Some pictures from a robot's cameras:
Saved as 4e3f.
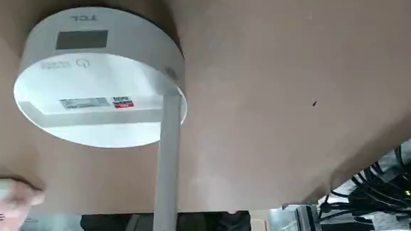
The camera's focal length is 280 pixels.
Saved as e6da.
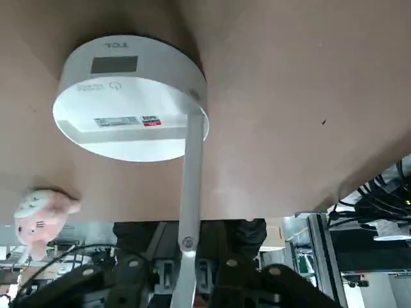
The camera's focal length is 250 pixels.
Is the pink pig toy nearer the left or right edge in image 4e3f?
Left
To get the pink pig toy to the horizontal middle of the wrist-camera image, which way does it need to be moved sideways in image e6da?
Right
